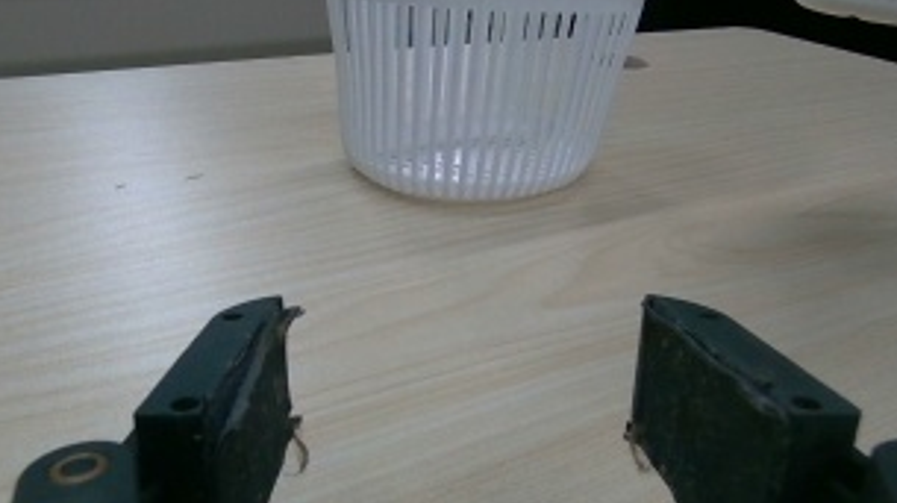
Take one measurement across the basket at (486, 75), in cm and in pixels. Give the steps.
Actual size ≈ 12.4 cm
Edges: (336, 70), (619, 70)
Apparent size = 619 - 336 = 283 px
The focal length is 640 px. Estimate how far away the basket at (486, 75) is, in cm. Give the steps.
Depth = focal length × actual size / apparent size = 640 × 12.4 / 283 = 28.0 cm
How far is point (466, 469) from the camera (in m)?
0.160
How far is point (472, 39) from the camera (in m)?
0.252
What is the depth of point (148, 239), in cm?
25.1
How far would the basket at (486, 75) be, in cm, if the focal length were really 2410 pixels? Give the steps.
Depth = focal length × actual size / apparent size = 2410 × 12.4 / 283 = 105.6 cm
